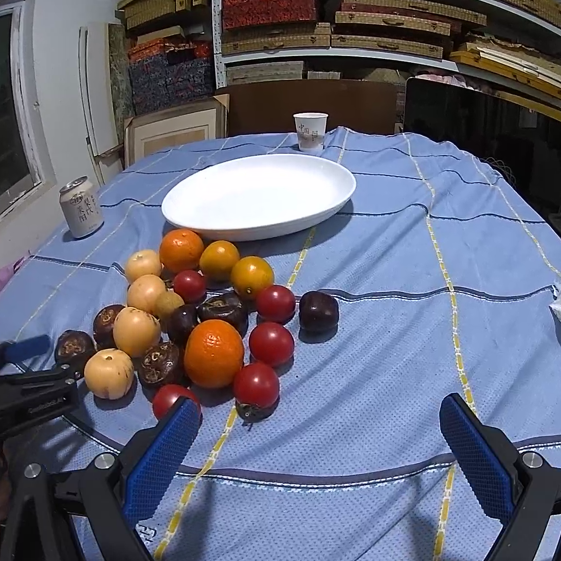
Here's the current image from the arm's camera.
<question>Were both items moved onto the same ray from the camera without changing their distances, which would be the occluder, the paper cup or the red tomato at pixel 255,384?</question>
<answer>the red tomato</answer>
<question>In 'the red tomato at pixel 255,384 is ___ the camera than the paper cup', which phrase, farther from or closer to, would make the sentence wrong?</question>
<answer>farther from</answer>
